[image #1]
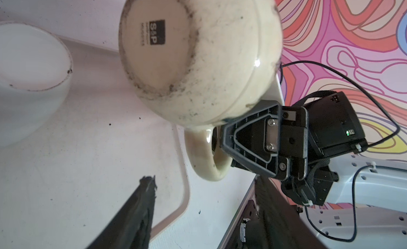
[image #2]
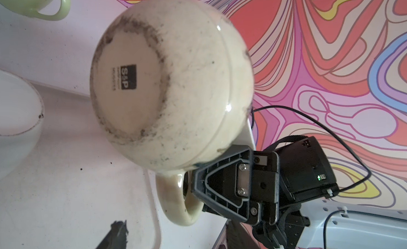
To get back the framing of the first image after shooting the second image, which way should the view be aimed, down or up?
down
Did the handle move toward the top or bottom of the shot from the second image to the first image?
top
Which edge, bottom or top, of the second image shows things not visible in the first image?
top
